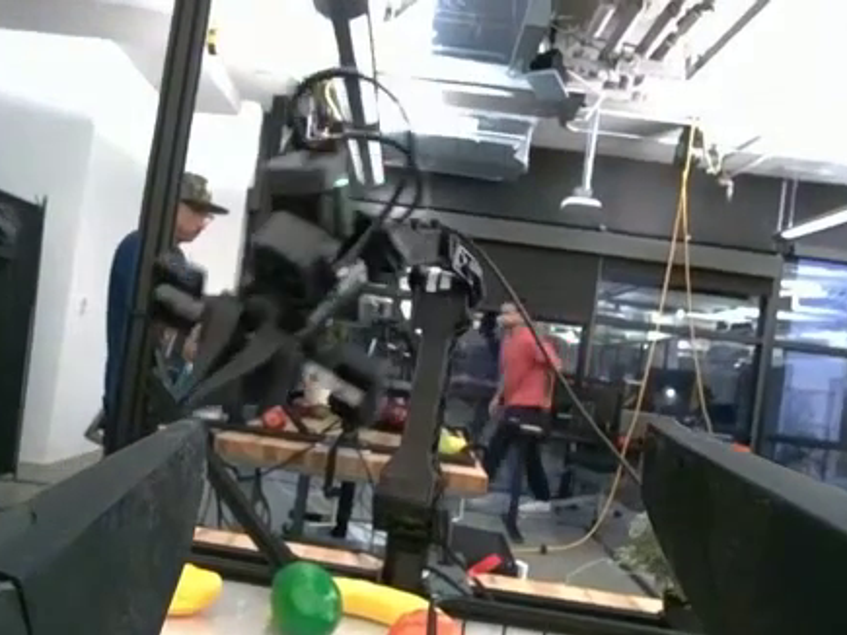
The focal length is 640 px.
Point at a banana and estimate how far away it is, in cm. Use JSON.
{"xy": [199, 585], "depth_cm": 64.0}
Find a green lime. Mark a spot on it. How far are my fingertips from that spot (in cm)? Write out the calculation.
Where the fingertips would meet: pixel (437, 453), depth ≈ 10.9 cm
Green lime: pixel (304, 585), depth ≈ 61.9 cm
Forward = object depth - fingertip depth = 61.9 - 10.9 = 51.0 cm
Right of the fingertips ≈ -8.1 cm
Down from the fingertips ≈ 21.6 cm
Total distance = sqrt(forward^2 + right^2 + down^2) = sqrt(51.0^2 + (-8.1)^2 + 21.6^2) = 56.0 cm
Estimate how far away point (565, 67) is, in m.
3.446
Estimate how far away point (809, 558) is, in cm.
7.0
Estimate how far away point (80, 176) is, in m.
3.926
